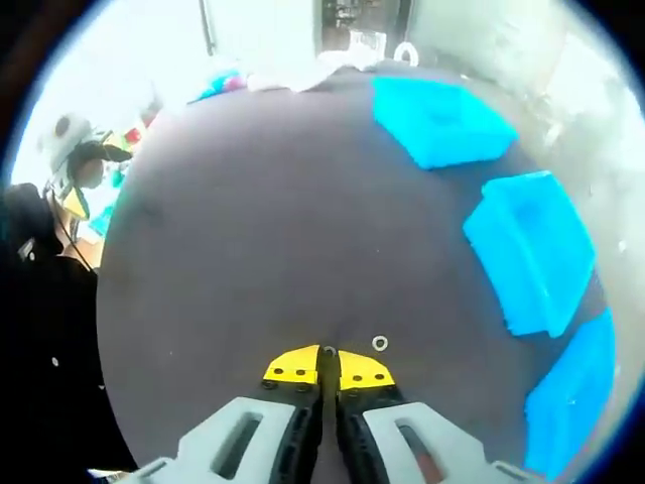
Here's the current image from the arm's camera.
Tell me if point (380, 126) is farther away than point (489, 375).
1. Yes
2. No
1

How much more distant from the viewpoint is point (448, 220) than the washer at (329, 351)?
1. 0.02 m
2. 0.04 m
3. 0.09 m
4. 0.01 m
2

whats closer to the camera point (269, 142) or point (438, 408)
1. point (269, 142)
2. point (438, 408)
2

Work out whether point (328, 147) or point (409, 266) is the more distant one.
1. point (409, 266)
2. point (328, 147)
2

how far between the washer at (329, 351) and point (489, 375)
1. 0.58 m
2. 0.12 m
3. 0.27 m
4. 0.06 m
2

